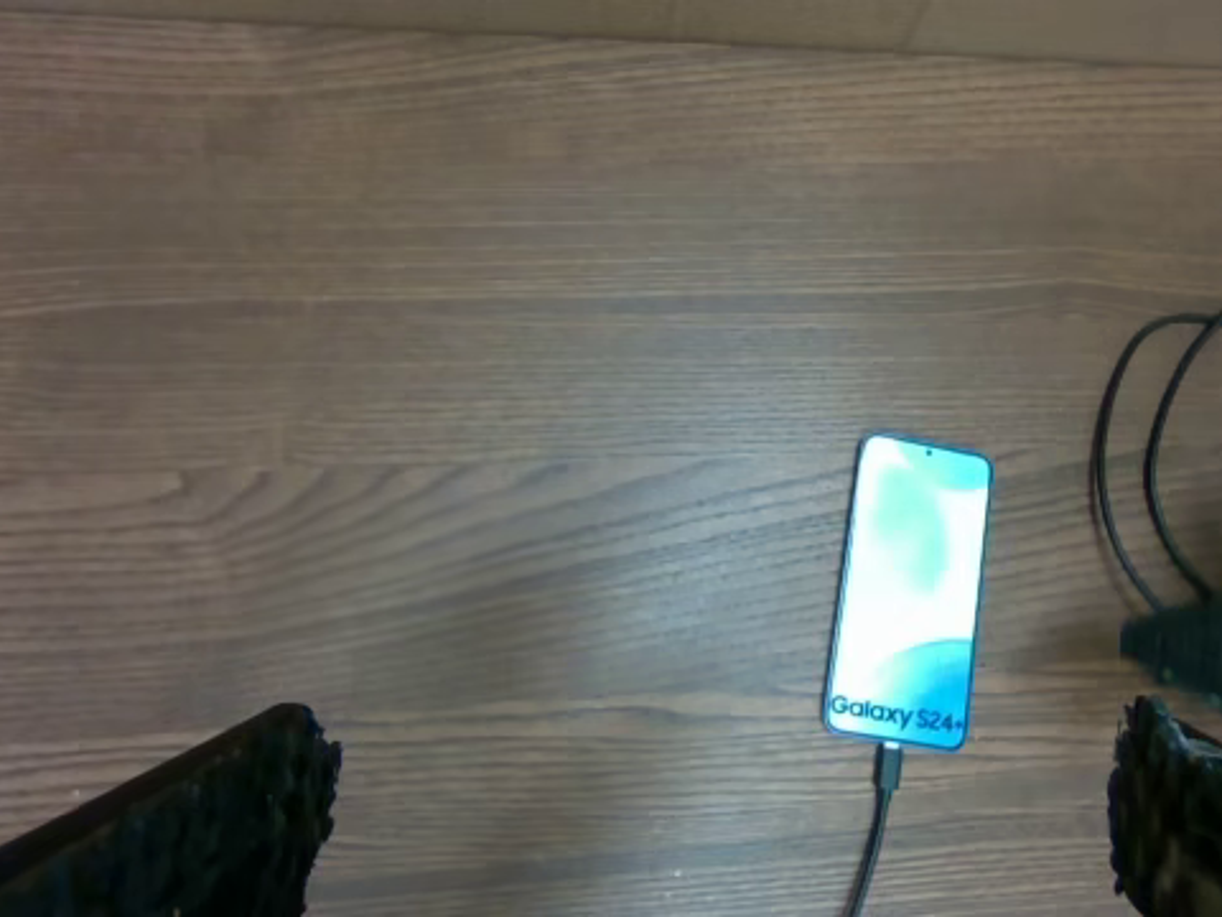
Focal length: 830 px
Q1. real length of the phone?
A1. 6.2 inches.

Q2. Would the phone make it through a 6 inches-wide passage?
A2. Yes.

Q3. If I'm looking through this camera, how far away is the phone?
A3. 17.4 inches.

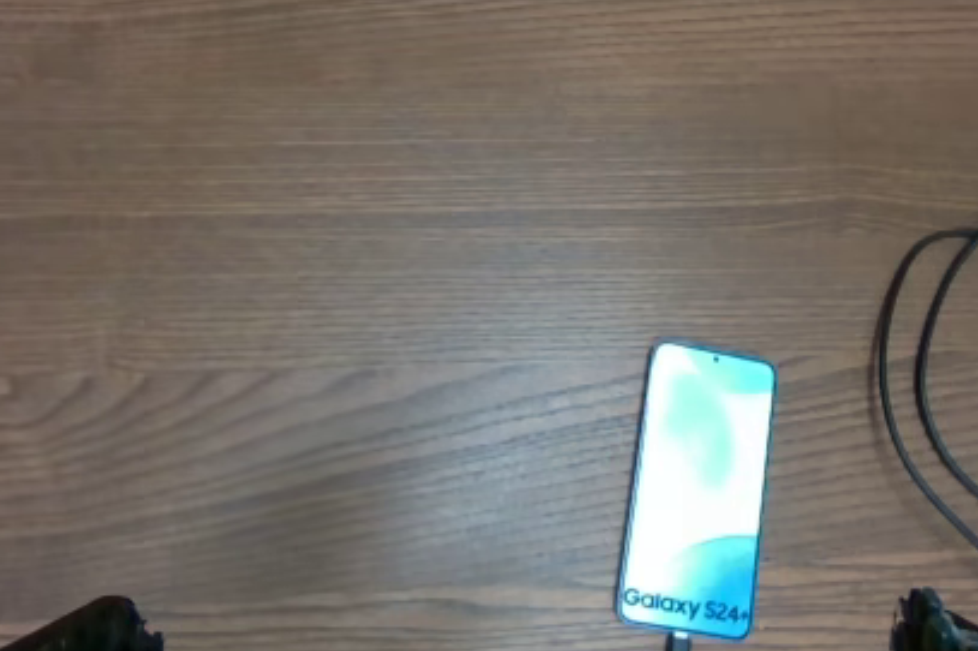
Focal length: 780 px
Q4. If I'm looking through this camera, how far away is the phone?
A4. 17.5 inches.

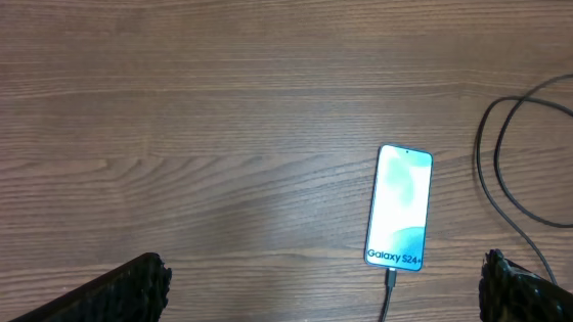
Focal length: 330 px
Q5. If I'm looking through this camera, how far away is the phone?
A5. 17.5 inches.

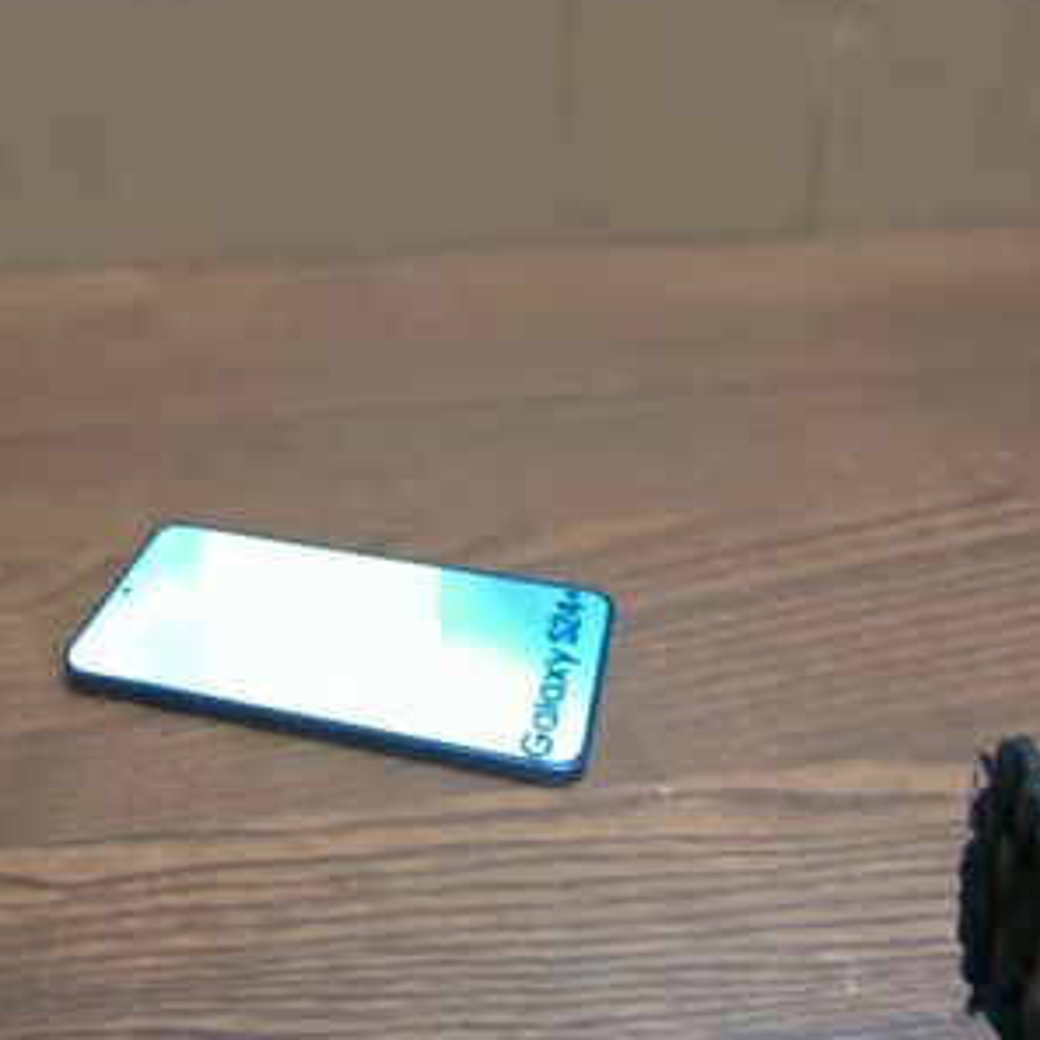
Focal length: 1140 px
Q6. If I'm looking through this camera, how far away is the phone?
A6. 13.3 inches.

